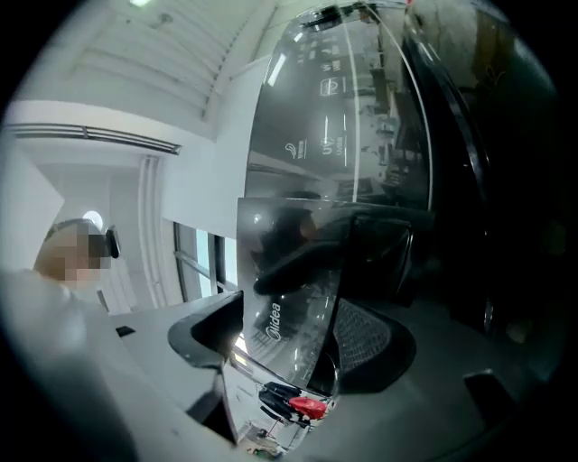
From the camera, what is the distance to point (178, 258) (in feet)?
9.696

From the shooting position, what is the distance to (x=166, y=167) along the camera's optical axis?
91.83 inches

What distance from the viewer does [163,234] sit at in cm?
268.8

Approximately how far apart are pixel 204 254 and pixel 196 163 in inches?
63.57

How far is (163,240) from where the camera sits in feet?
8.761

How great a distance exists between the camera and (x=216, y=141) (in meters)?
1.511

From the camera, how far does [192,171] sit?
5.847 ft

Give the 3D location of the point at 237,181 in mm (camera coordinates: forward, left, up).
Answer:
(1383, 550, 480)

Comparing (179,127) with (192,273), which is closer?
(179,127)

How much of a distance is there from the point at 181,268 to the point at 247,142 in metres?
3.566

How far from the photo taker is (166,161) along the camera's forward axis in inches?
92.27

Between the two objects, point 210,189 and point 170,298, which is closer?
point 210,189

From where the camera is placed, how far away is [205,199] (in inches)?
65.25

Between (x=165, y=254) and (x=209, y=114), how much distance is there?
330.6 centimetres

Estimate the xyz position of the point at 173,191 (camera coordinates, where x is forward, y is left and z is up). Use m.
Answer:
(2.141, 2.199, 0.668)

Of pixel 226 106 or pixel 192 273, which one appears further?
pixel 192 273

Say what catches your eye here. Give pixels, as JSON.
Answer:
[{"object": "detergent drawer", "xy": [293, 270]}]

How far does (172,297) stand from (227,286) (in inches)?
96.86
